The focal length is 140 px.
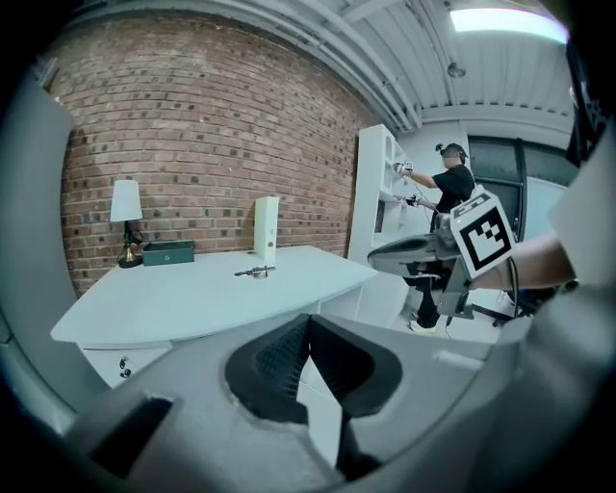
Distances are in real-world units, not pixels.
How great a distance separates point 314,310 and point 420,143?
274.6 centimetres

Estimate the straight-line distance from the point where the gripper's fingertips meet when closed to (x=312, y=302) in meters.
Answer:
0.354

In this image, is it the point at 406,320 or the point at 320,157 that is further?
the point at 406,320

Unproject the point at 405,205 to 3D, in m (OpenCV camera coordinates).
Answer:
(1.341, -0.542, 1.748)

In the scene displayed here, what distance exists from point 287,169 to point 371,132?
98.9cm

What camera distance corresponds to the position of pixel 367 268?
760 mm

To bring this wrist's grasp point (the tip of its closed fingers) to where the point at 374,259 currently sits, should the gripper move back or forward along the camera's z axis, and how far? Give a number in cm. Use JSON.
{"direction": "forward", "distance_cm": 8.6}

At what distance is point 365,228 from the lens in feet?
4.295

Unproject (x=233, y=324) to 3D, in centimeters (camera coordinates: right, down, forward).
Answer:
(-17.5, 18.6, 29.4)

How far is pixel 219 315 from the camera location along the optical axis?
31.0cm

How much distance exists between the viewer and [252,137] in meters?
0.739

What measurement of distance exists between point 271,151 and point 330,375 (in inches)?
41.67

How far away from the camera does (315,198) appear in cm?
114.1

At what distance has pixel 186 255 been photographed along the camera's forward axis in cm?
56.1

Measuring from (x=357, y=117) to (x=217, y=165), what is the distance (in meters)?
1.545

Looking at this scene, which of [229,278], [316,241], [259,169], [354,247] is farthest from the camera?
[354,247]

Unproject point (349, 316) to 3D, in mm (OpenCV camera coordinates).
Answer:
(252, 432, 808)

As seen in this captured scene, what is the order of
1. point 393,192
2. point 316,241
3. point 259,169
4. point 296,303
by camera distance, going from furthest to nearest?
point 393,192 > point 316,241 > point 259,169 > point 296,303

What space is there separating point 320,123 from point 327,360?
143.8 cm

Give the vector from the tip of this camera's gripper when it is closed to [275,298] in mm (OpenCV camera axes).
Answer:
(-107, 109, 313)

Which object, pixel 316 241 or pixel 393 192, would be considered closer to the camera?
pixel 316 241

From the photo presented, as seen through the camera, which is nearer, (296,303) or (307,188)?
(296,303)

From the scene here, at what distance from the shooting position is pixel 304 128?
933 millimetres

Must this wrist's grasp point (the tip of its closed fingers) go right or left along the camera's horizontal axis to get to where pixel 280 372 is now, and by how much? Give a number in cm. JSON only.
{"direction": "left", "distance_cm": 2.4}

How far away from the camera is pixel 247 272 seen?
0.552 metres

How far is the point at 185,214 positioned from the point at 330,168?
3.697 ft

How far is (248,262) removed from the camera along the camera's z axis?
684 mm
